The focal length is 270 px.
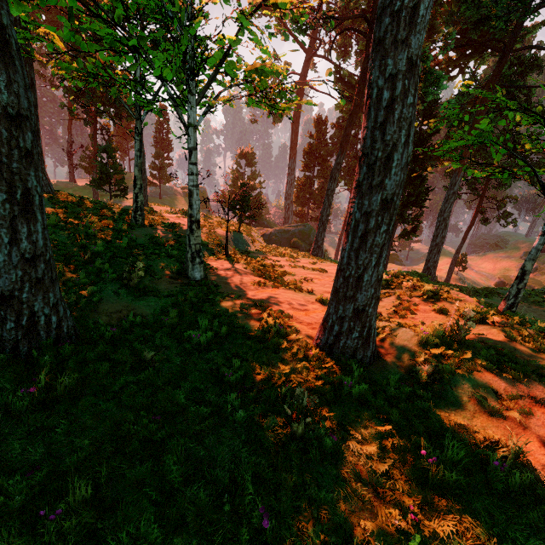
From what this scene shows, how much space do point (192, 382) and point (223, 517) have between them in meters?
2.19

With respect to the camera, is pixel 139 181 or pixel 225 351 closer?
pixel 225 351

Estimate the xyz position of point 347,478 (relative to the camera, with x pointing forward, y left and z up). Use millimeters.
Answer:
(3475, -961, -2622)

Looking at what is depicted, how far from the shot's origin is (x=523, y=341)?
21.4ft

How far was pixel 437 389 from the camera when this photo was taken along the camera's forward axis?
202 inches

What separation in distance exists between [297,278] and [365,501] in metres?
9.53

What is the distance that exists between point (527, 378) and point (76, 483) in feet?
24.3

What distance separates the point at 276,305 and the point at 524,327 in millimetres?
6648

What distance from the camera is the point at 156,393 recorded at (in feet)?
14.9

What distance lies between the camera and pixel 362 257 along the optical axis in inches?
205

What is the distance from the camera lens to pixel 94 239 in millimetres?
10055

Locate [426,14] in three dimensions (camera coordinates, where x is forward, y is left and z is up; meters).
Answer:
(4.20, -2.37, 3.99)

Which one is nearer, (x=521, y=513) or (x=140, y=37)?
(x=521, y=513)

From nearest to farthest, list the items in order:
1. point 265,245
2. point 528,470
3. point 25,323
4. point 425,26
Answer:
point 528,470, point 425,26, point 25,323, point 265,245

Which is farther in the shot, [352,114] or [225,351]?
[352,114]

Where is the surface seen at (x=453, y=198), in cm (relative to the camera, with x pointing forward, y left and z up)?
(2206, -1465, 596)

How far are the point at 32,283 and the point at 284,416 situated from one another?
485 centimetres

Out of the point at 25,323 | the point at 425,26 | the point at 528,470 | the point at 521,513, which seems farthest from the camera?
the point at 25,323

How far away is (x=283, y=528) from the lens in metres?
2.89

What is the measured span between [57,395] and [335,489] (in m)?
4.23

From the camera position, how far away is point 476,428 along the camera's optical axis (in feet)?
14.4

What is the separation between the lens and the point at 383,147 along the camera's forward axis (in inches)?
181

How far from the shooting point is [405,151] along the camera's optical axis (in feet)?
15.3
